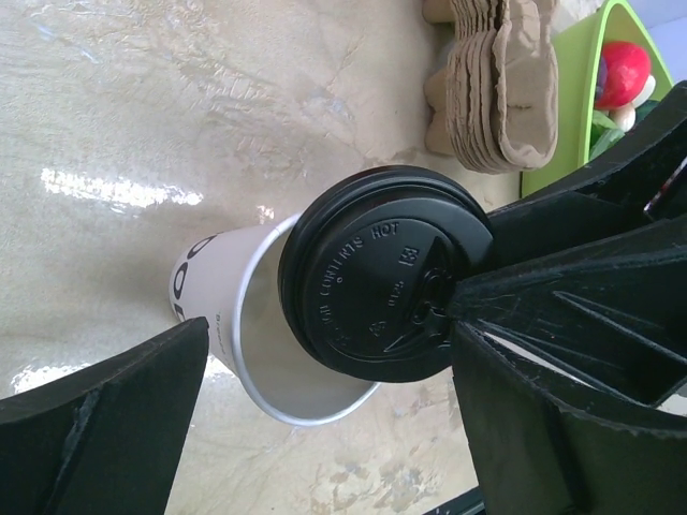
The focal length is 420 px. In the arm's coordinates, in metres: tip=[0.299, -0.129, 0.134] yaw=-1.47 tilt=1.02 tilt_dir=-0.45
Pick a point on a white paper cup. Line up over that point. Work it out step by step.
White paper cup: at (222, 283)
Where the gripper would land: (324, 329)
Offset right in the picture ≈ -0.025 m
Offset up in the picture ≈ 0.017 m
Picture right, in the arm's axes = (cos(yaw), sin(yaw)) = (cos(-1.47), sin(-1.47)) = (0.101, -0.995)
Picture up, in the arm's axes = (-sin(yaw), cos(yaw)) = (0.995, 0.101)
Move = offset right × picture right + offset up × picture up = -0.025 × (0.101, -0.995) + 0.017 × (0.995, 0.101) = (0.014, 0.027) m
Target = tip + move = (0.299, -0.129) + (0.014, 0.027) = (0.313, -0.102) m
Length of the move = √(0.014² + 0.027²) = 0.030 m
Lined up to begin with (within 0.02 m)? 0.030 ≥ 0.02, so no
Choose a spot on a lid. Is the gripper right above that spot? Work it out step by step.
Lid: at (376, 256)
Where the gripper would land: (324, 329)
Offset right in the picture ≈ 0.012 m
Offset up in the picture ≈ 0.026 m
Picture right, in the arm's axes = (cos(yaw), sin(yaw)) = (cos(-1.47), sin(-1.47)) = (0.101, -0.995)
Picture up, in the arm's axes = (-sin(yaw), cos(yaw)) = (0.995, 0.101)
Move = offset right × picture right + offset up × picture up = 0.012 × (0.101, -0.995) + 0.026 × (0.995, 0.101) = (0.027, -0.009) m
Target = tip + move = (0.299, -0.129) + (0.027, -0.009) = (0.326, -0.138) m
Length of the move = √(0.027² + (-0.009)²) = 0.028 m
Lined up (within 0.02 m)? 0.028 ≥ 0.02, so no
